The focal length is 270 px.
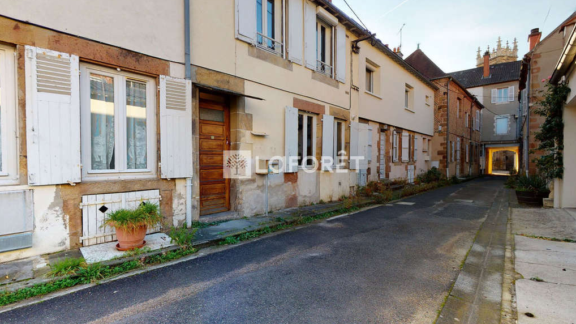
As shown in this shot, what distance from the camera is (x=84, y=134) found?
417 cm

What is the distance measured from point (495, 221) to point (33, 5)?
923 centimetres

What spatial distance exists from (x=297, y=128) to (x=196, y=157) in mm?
3200

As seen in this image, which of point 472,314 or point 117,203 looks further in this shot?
point 117,203

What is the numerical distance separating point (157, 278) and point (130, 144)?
2453mm

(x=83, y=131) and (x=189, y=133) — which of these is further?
(x=189, y=133)

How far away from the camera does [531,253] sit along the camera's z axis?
12.9ft

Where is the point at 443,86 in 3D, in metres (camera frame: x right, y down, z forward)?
(9.68, -4.65, 16.81)

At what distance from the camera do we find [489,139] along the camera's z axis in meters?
26.7

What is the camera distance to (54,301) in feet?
8.99

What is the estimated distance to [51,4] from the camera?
378 centimetres

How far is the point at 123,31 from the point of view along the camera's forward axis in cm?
439

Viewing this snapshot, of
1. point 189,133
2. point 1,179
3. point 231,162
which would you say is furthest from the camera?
point 231,162

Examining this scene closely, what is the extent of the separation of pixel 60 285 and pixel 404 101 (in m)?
14.1

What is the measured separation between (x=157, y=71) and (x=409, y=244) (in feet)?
17.1

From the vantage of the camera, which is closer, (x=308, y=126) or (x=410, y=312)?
(x=410, y=312)

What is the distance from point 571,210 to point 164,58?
9.49 metres

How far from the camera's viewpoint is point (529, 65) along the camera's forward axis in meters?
13.2

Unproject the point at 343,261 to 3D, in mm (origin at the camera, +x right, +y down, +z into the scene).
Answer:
(773, 1384, 3760)

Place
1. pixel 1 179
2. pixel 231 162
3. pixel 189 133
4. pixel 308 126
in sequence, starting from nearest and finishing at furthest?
1. pixel 1 179
2. pixel 189 133
3. pixel 231 162
4. pixel 308 126

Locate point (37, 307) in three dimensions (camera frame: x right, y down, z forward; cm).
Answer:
(-238, 138, 263)

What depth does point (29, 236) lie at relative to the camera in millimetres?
3606

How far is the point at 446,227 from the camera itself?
5674 millimetres
